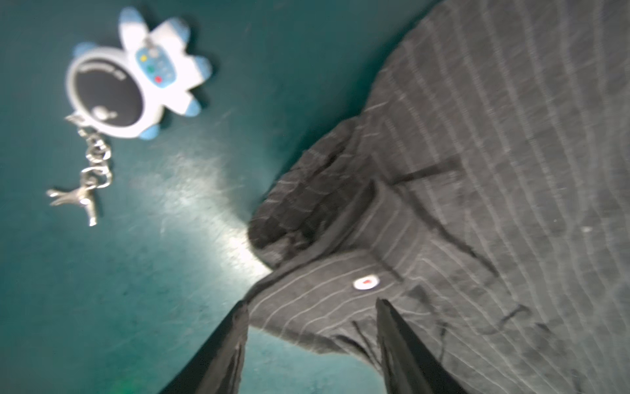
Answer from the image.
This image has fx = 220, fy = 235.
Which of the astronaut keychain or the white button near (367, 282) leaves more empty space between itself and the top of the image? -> the white button
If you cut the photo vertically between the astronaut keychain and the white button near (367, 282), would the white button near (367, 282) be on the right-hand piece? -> yes
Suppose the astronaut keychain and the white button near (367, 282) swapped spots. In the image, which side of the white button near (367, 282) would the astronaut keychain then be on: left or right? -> right
